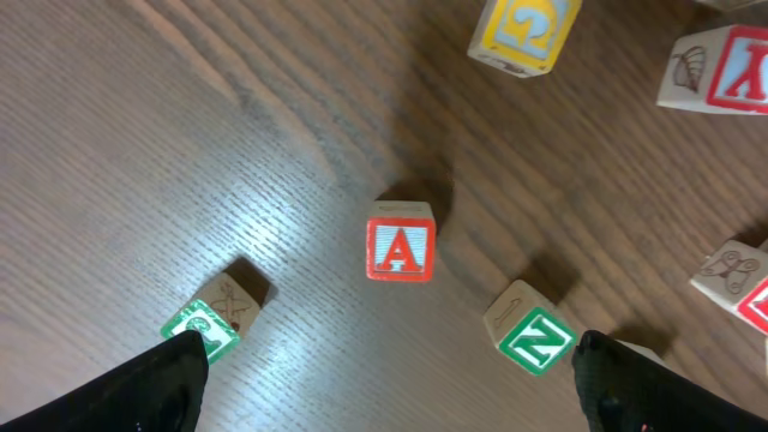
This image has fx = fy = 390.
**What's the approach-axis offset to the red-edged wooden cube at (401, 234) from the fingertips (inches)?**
3.1 inches

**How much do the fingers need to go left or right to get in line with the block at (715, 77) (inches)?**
right 5.1 inches

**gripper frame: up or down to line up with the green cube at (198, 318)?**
down

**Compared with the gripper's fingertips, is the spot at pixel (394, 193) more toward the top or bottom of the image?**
top

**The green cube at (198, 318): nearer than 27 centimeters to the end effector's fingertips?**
yes

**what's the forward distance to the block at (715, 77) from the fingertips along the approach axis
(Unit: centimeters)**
9.1 centimeters

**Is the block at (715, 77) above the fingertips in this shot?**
yes

